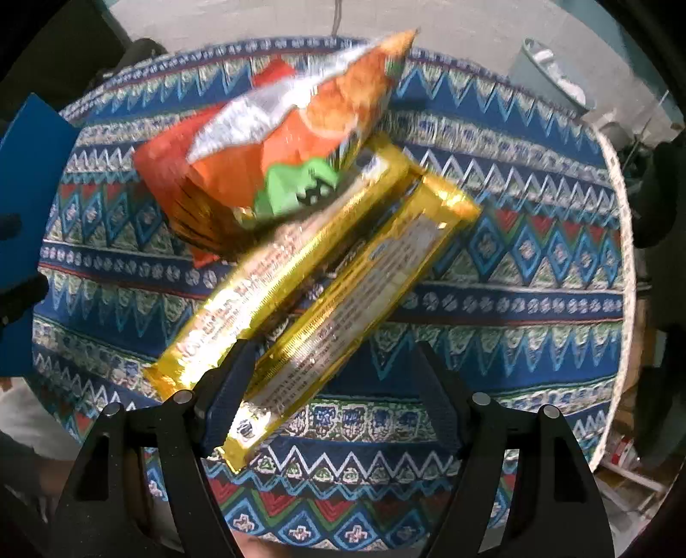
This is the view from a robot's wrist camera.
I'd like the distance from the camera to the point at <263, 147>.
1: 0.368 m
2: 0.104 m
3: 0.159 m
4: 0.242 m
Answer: 2
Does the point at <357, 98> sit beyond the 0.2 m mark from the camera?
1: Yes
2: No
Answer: 2
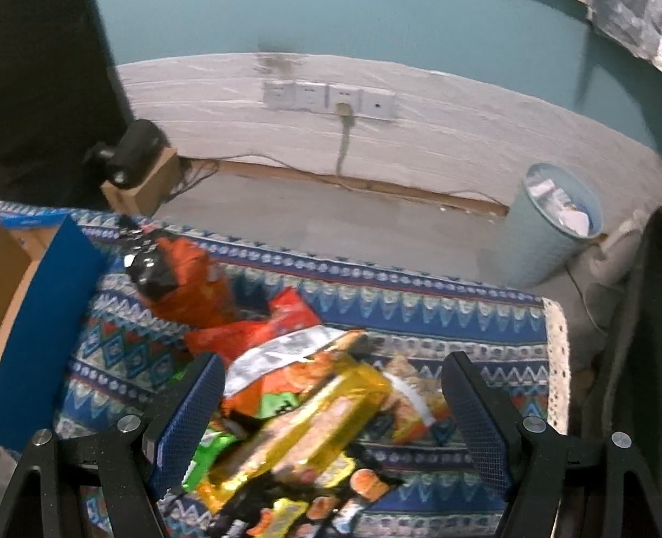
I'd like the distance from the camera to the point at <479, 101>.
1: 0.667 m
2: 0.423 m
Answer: 1
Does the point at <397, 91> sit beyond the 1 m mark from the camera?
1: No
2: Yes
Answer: 1
